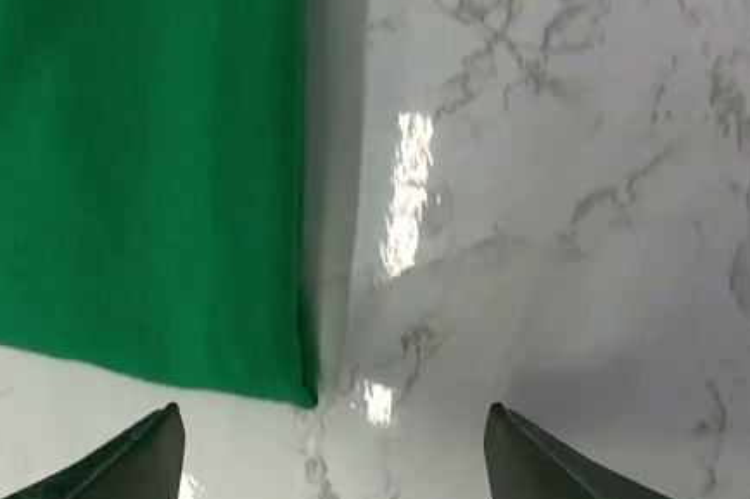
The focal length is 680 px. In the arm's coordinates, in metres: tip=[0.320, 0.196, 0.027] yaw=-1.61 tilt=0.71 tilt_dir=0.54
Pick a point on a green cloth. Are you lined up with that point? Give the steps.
Green cloth: pixel (47, 107)
Where the gripper would land, going straight down: (366, 398)
Error right in the picture ≈ -0.074 m
Error up in the picture ≈ 0.068 m
Picture right, in the arm's axes = (cos(yaw), sin(yaw)) = (cos(-1.61), sin(-1.61)) = (-0.039, -0.999)
Picture up, in the arm's axes = (-sin(yaw), cos(yaw)) = (0.999, -0.039)
Move = error right * picture right + error up * picture up = -0.074 * (-0.039, -0.999) + 0.068 * (0.999, -0.039) = (0.071, 0.071) m
Goal = tip + move = (0.320, 0.196) + (0.071, 0.071) = (0.391, 0.267) m
Distance to move = sqrt(0.071^2 + 0.071^2) = 0.100 m
Lined up (within 0.02 m)? 0.100 >= 0.02, so no
